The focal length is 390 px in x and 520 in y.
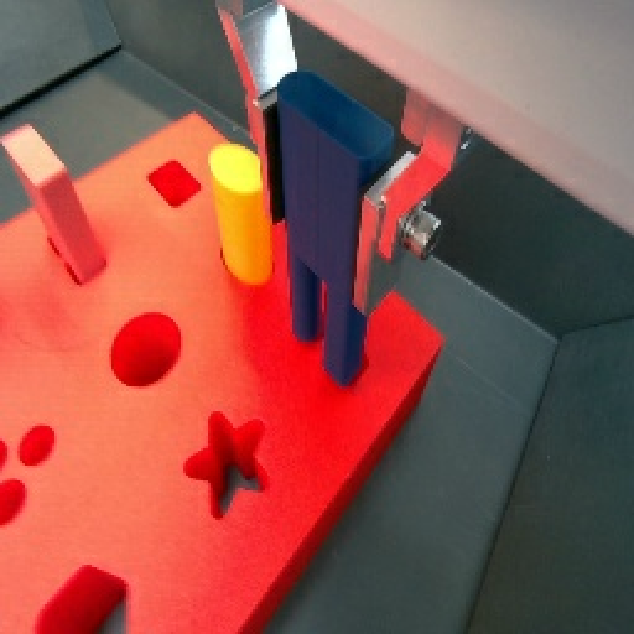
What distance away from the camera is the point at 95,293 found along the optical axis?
215 millimetres

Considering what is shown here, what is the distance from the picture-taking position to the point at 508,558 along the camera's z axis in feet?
0.64

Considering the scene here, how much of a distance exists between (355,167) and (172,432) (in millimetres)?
126

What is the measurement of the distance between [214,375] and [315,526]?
0.07 m

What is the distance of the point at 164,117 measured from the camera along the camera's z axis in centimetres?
38.2

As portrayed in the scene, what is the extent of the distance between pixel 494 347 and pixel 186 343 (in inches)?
8.04

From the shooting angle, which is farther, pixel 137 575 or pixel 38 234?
pixel 38 234

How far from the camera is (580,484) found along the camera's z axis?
19.6cm

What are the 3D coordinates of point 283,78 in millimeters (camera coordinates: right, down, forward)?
(-9, -59, 126)

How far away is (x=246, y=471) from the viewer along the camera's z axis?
212mm

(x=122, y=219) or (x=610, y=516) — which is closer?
(x=610, y=516)

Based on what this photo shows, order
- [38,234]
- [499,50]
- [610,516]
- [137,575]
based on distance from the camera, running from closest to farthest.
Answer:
[499,50] < [137,575] < [610,516] < [38,234]

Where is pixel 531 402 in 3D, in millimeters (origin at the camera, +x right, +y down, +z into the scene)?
(145, 42, 251)

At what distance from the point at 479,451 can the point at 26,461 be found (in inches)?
9.45

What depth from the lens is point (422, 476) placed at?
22.5cm

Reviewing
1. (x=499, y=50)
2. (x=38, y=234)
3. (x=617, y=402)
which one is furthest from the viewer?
(x=38, y=234)

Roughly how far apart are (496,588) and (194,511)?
15.0cm

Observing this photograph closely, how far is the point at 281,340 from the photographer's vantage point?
205mm

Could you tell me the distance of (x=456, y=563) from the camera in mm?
204

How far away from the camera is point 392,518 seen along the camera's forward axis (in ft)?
0.70

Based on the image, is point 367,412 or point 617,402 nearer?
point 367,412

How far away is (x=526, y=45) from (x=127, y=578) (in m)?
0.18

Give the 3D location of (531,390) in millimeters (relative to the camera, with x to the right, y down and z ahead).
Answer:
(147, 36, 255)
